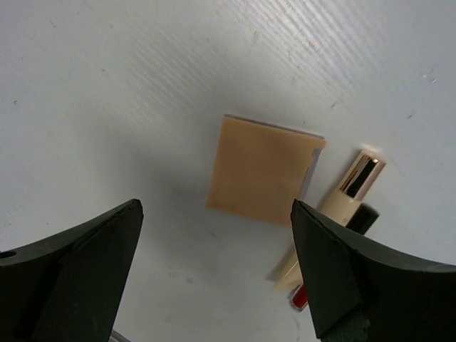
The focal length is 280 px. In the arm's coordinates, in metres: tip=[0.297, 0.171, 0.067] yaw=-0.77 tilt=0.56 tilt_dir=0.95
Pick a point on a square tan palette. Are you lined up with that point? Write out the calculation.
Square tan palette: pixel (263, 160)
Spot straight below the gripper: (226, 175)
Gap right in the image ~ 0.026 m
Gap up in the image ~ 0.012 m
Image right, in the arm's axes = (cos(yaw), sin(yaw)) = (cos(-0.77), sin(-0.77)) = (0.718, -0.696)
Image up, in the arm's axes = (-sin(yaw), cos(yaw)) = (0.696, 0.718)
Move = gap right * image right + gap up * image up = 0.026 * (0.718, -0.696) + 0.012 * (0.696, 0.718) = (0.027, -0.009) m
New position = tip + move = (0.297, 0.171) + (0.027, -0.009) = (0.324, 0.162) m
Length of the move = sqrt(0.027**2 + (-0.009)**2) = 0.028 m
Lined up (within 0.02 m)? 0.028 >= 0.02, so no
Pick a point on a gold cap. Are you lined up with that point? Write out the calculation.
Gold cap: pixel (366, 167)
Spot straight below the gripper: (226, 175)
Gap right in the image ~ 0.091 m
Gap up in the image ~ 0.011 m
Image right, in the arm's axes = (cos(yaw), sin(yaw)) = (cos(-0.77), sin(-0.77)) = (0.718, -0.696)
Image up, in the arm's axes = (-sin(yaw), cos(yaw)) = (0.696, 0.718)
Move = gap right * image right + gap up * image up = 0.091 * (0.718, -0.696) + 0.011 * (0.696, 0.718) = (0.073, -0.055) m
New position = tip + move = (0.297, 0.171) + (0.073, -0.055) = (0.370, 0.116) m
Length of the move = sqrt(0.073**2 + (-0.055)**2) = 0.091 m
Lined up (within 0.02 m)? 0.091 >= 0.02, so no
